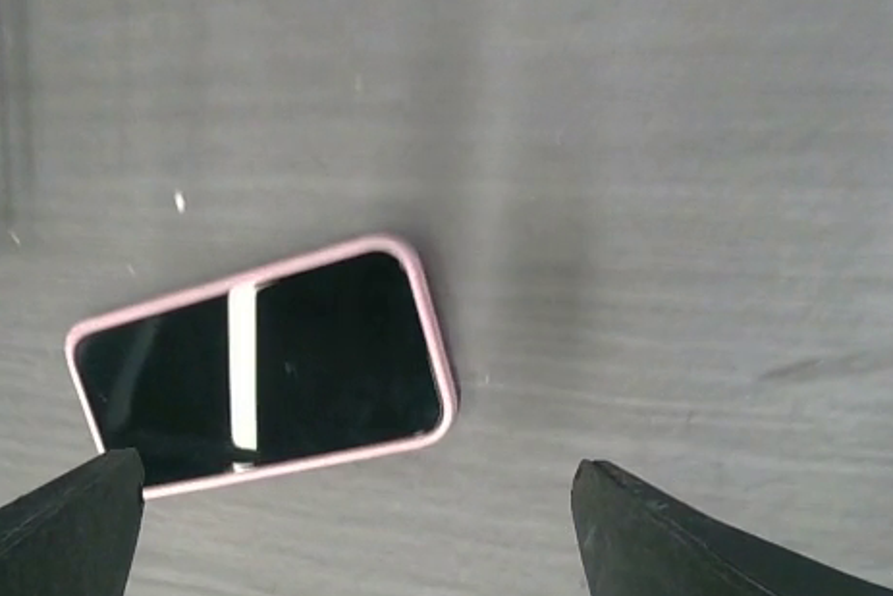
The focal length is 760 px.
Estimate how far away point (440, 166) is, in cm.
25.6
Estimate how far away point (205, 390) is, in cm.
29.4
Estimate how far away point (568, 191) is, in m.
0.25
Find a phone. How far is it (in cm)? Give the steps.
Location: (301, 361)
Opposite edges: (233, 277), (291, 471)
Apparent span = √((291 − 233)² + (471 − 277)²) = 202 px
True span ≈ 7.6 cm
Depth = focal length × true span / apparent span = 760 × 7.6 / 202 = 28.6 cm
